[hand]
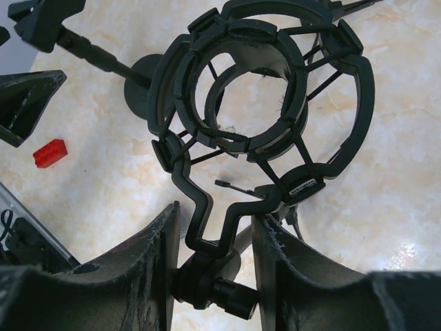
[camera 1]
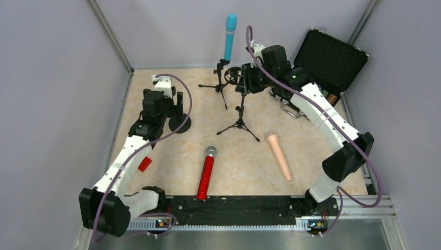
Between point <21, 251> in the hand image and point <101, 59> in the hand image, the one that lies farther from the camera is point <21, 251> in the hand image.
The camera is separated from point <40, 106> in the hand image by 294 mm.
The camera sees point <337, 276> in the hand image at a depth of 65 mm.
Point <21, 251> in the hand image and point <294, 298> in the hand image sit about 610 mm from each other.
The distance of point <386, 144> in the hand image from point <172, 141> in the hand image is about 330 mm.
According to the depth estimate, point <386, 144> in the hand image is 370 mm from the camera.
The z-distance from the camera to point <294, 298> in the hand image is 62 mm.
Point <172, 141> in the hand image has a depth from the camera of 135 mm.
